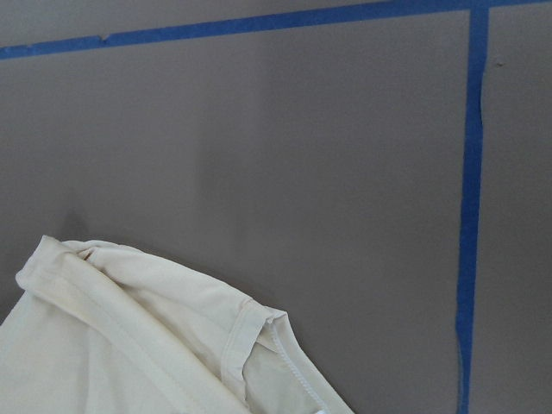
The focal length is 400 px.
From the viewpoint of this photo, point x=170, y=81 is 289 millimetres away.
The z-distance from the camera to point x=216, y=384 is 272 millimetres.
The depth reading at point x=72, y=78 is 312 millimetres.
